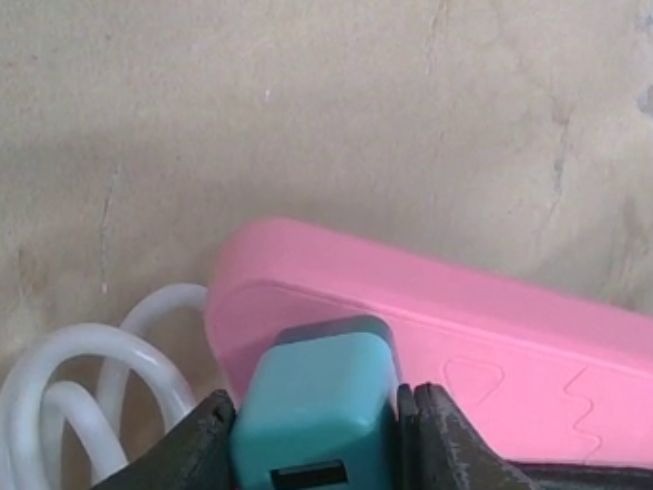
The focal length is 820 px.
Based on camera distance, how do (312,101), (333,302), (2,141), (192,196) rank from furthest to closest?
(312,101)
(192,196)
(2,141)
(333,302)

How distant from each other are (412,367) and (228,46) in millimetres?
117

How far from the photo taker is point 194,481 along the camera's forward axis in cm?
10.5

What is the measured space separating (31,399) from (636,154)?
0.963ft

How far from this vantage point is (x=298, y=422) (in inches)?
4.94

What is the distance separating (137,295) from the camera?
23.8 cm

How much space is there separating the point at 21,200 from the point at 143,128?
0.04 m

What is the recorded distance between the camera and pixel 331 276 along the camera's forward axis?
179 millimetres

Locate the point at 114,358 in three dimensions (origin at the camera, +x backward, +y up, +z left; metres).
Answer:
(-0.225, -0.031, 0.057)

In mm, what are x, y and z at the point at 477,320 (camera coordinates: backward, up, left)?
(-181, -17, -34)

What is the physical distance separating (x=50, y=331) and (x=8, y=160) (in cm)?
4.6

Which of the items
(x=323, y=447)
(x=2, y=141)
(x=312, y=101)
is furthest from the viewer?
(x=312, y=101)

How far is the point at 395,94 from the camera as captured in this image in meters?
0.29

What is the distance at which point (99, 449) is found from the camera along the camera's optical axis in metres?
0.22

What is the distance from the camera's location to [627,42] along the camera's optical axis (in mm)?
368

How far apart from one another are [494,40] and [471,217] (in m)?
0.07

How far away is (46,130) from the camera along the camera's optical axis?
216 mm

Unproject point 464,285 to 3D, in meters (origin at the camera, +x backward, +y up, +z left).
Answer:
(-0.190, -0.010, -0.032)

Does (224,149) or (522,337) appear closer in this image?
(522,337)

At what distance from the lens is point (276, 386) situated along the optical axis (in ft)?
0.45

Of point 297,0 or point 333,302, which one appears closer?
point 333,302

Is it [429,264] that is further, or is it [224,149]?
[224,149]

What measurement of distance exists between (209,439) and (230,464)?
0.01 metres
